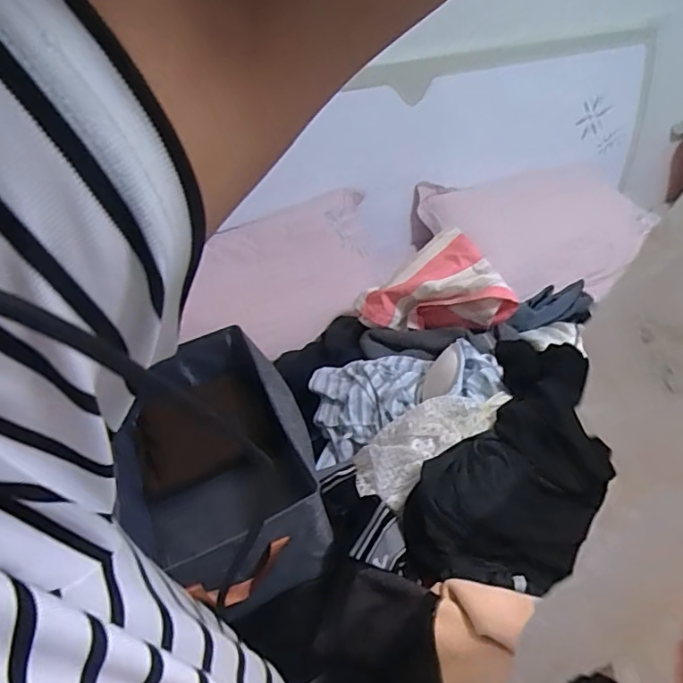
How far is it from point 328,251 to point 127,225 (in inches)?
44.29

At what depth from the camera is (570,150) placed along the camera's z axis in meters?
1.665

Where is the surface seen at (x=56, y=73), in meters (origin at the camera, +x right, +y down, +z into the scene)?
(-0.060, -0.057, 0.114)

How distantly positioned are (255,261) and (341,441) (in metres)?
0.466

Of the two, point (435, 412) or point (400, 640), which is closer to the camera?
point (400, 640)

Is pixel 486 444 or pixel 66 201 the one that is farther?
pixel 486 444

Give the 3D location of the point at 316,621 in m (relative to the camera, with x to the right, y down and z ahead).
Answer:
(-0.034, 0.385, 0.736)

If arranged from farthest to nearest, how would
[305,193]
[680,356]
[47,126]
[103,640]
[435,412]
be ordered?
1. [305,193]
2. [435,412]
3. [680,356]
4. [103,640]
5. [47,126]

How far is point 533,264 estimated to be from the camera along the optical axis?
4.973 ft

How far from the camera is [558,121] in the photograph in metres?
1.598

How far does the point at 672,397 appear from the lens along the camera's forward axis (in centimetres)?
22.1

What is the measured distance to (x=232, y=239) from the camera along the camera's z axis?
1.194 metres

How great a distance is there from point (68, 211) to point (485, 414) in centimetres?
79.9

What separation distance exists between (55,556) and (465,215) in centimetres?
147.3

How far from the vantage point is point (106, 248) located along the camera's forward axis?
5.20 inches

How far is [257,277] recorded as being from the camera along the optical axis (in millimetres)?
1197

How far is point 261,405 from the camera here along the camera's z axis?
108.3 cm

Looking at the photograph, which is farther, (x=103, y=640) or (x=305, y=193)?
(x=305, y=193)

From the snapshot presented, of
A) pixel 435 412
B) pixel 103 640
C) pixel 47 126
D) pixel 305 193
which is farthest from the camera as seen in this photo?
pixel 305 193

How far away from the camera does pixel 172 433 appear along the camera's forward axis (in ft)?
3.607

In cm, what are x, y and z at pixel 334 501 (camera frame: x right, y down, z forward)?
(-1.1, 26.1, 87.3)

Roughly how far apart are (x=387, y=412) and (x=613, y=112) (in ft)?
4.464

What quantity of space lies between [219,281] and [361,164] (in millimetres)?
545
